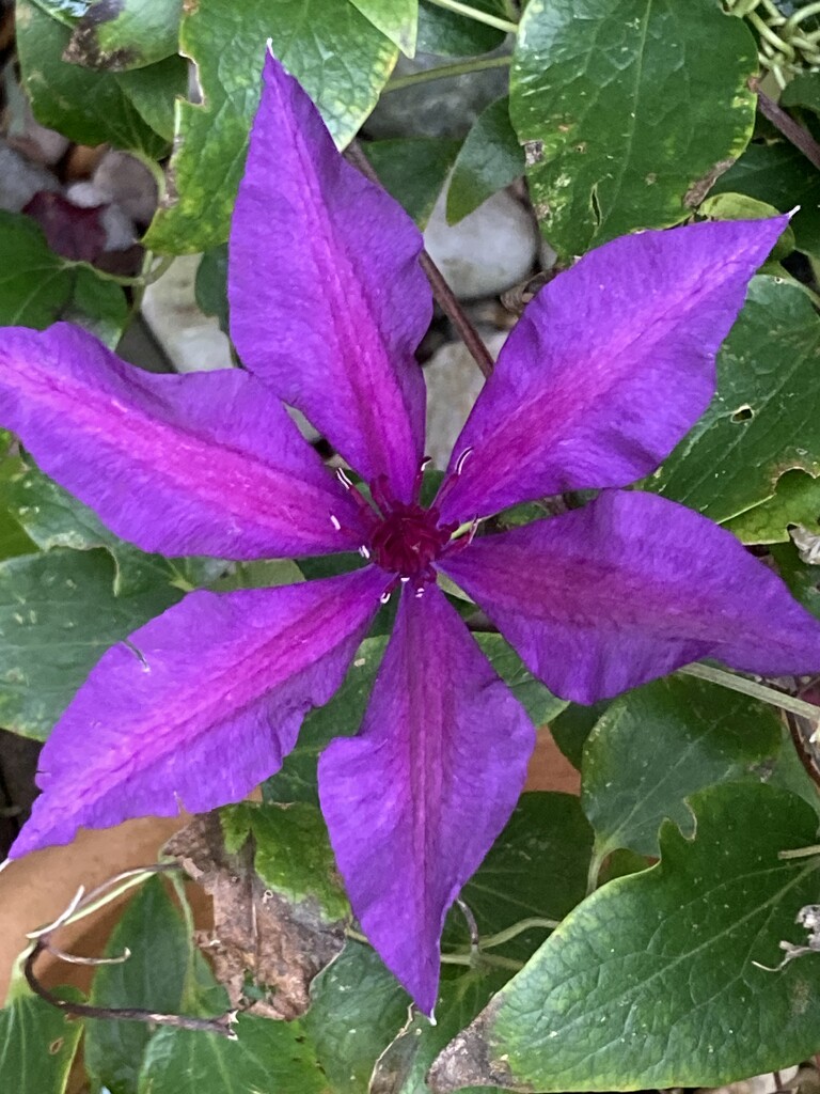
**Question:** Please verify whether the lens is less than 10 cm from the brown stick seen at <435, 279>. (Y/N)
**Answer:** N

**Question:** Give me the depth of the clematis petal seen at <330, 288>. Reply in plain English.
**Answer:** Roughly 21.9 cm.

**Question:** Is the dark magenta flower center seen at <409, 541> at less than 11 cm from the camera? (Y/N)
**Answer:** N

**Question:** What's the depth of the surface at <577, 459> in this frame? Reply in plain English.
**Answer:** 22.1 cm, roughly.

**Question:** Tell me whether the surface at <635, 633> is closer to the camera than the surface at <241, 45>. (Y/N)
**Answer:** Y

**Question:** Is distance camera to the surface at <364, 92> smaller than 30 cm? (Y/N)
**Answer:** Y

**Question:** Distance of the brown stick seen at <435, 279> relative to the dark magenta flower center seen at <409, 541>? Reply in plain English.
**Answer:** Roughly 7.3 cm in a straight line.

